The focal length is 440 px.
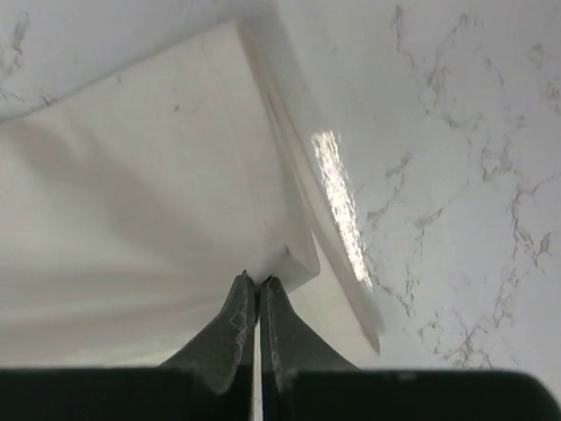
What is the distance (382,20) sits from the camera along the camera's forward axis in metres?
0.216

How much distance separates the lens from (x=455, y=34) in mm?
218

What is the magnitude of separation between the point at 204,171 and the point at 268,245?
1.95 inches

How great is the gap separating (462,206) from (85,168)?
0.199 metres

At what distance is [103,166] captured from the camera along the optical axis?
223mm

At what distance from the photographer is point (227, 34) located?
210 millimetres

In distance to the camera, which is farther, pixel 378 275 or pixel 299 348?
pixel 378 275

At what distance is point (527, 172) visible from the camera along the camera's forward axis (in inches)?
9.27

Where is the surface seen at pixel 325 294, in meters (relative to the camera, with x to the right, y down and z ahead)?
(0.025, 0.047, 0.248)

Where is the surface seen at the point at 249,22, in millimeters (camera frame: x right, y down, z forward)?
(-15, -91, 215)

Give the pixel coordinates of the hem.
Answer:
(299, 266)

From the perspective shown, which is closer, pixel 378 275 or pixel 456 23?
pixel 456 23

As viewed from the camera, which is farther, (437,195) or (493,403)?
(437,195)

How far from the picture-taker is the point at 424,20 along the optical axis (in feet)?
0.709

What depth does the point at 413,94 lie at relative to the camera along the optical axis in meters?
0.225

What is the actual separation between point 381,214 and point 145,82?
139mm

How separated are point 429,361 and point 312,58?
18.6 cm

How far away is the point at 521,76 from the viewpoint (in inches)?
8.79
